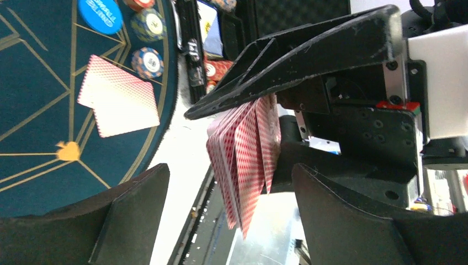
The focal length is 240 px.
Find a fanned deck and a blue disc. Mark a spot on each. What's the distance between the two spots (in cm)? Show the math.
Fanned deck: at (245, 160), depth ≈ 12.6 cm
Blue disc: at (99, 13), depth ≈ 28.1 cm
Offset across the image ≈ 23.2 cm
Depth offset = 28.1 - 12.6 = 15.5 cm
Distance = √(offset across the image² + depth offset²) = √(23.2² + 15.5²) = 27.9 cm
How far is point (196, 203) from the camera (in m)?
0.422
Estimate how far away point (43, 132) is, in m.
0.234
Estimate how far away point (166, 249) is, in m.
0.361
